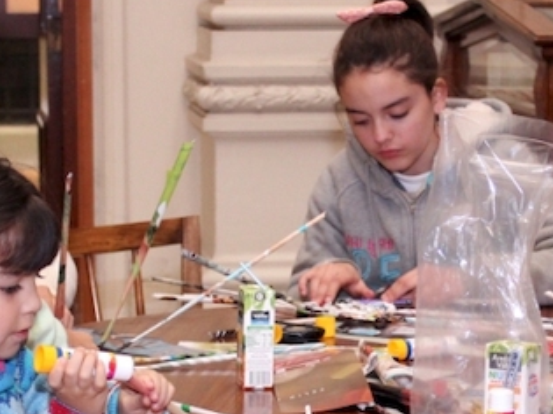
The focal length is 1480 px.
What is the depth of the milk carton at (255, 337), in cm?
203.3
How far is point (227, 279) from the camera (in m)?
2.478
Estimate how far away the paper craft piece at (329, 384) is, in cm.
200.4
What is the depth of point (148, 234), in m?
2.160
